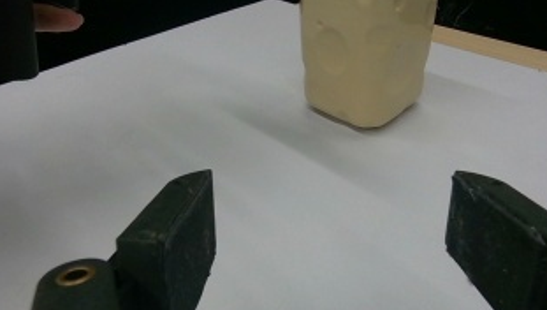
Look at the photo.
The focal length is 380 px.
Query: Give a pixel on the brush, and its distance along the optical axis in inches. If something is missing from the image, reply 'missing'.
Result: missing
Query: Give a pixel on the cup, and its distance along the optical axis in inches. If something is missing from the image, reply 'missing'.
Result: <368, 36>, 10 in
